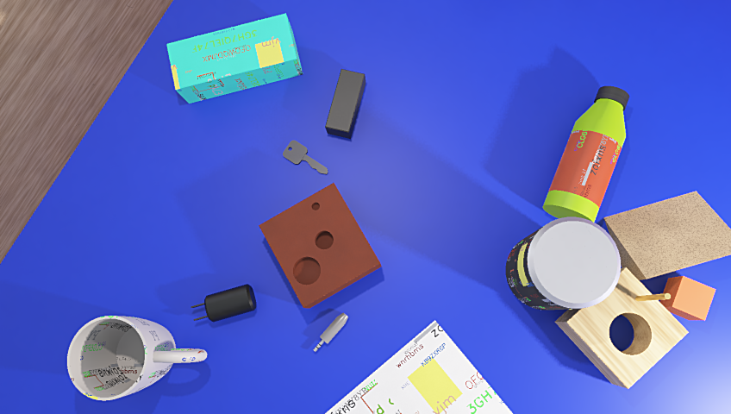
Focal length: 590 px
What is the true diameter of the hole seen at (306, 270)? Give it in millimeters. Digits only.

26

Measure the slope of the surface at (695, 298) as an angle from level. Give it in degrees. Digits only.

0

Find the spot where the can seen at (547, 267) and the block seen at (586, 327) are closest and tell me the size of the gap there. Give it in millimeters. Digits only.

5

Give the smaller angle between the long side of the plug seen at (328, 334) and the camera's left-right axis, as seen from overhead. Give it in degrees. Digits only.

48

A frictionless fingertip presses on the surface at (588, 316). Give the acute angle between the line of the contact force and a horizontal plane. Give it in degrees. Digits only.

90

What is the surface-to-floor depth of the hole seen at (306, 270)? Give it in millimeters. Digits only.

8

